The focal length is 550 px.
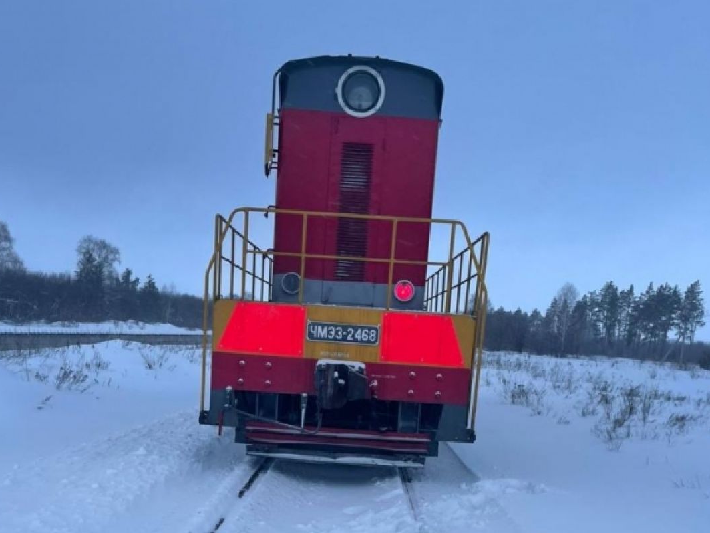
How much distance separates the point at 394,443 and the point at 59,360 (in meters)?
10.4

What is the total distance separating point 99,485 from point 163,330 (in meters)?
45.2

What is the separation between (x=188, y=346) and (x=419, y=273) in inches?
887

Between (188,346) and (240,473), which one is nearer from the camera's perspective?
(240,473)

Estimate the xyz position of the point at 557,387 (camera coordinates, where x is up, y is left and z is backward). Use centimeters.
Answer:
(-333, -557, -1526)

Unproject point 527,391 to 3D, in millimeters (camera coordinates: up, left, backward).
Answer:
(-2986, -4135, -13239)

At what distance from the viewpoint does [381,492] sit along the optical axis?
5.08 m

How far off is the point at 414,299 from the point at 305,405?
1.82 m

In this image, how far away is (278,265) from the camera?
21.1 feet

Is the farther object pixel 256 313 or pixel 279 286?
pixel 279 286

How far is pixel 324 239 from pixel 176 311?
2426 inches

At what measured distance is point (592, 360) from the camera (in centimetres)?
4112

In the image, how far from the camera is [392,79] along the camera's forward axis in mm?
6337

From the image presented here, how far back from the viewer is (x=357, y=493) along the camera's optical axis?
16.6 ft

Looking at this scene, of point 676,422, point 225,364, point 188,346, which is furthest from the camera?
point 188,346

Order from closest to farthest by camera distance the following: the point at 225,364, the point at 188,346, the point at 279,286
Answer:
the point at 225,364 < the point at 279,286 < the point at 188,346

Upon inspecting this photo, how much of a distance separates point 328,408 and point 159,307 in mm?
59972

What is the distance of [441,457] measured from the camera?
6.85 m

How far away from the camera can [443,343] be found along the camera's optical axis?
5075mm

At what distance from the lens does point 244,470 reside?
535 cm

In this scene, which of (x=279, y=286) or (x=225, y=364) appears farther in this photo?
(x=279, y=286)

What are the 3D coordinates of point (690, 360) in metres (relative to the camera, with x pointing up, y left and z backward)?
(-9.15, -32.66, -54.00)

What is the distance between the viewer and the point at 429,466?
20.7 ft
